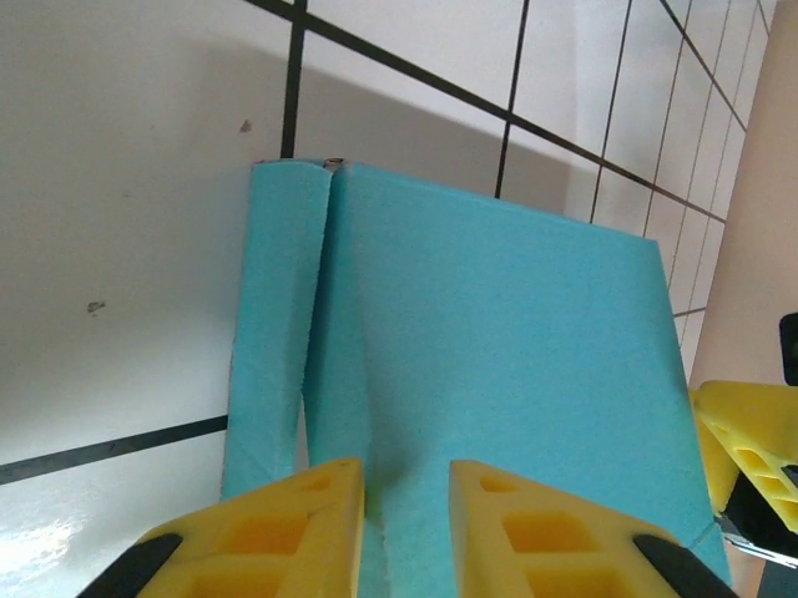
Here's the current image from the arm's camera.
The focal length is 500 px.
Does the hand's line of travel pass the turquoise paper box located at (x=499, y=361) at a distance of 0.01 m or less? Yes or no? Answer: No
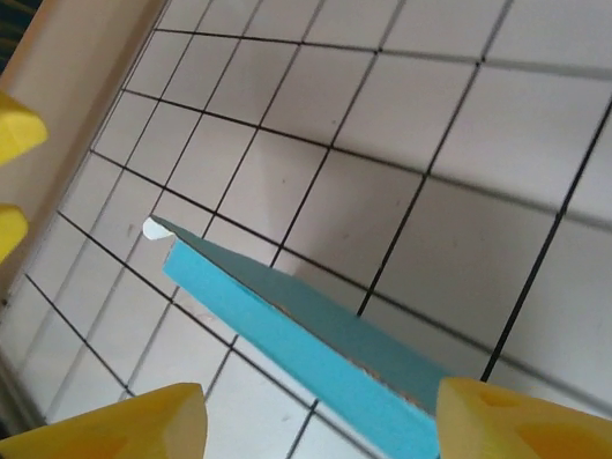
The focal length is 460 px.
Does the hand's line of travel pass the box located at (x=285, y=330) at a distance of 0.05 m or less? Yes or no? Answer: No
